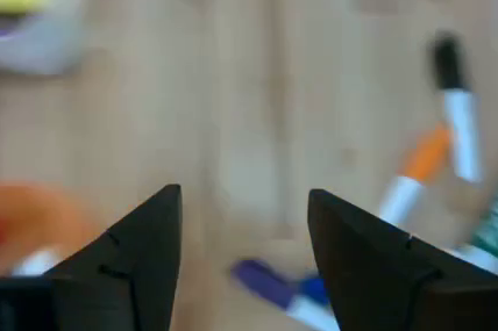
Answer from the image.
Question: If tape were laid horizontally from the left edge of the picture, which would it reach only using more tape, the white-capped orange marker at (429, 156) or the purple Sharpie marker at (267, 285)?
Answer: the white-capped orange marker

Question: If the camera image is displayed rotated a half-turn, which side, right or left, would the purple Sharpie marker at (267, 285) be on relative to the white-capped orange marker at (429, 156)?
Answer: right

